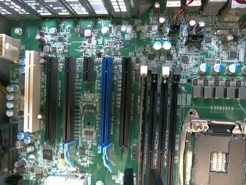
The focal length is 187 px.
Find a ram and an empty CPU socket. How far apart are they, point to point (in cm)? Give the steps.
Ram: at (143, 130), depth ≈ 19.3 cm
Empty CPU socket: at (220, 152), depth ≈ 18.5 cm
Offset in the image plane ≈ 7.9 cm
Depth offset = 19.3 − 18.5 = 0.8 cm
Straight-line distance = √(offset in the image plane² + depth offset²) = √(7.9² + 0.8²) = 7.9 cm
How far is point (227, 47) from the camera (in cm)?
18.2
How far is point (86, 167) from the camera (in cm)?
20.5
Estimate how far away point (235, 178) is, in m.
0.183
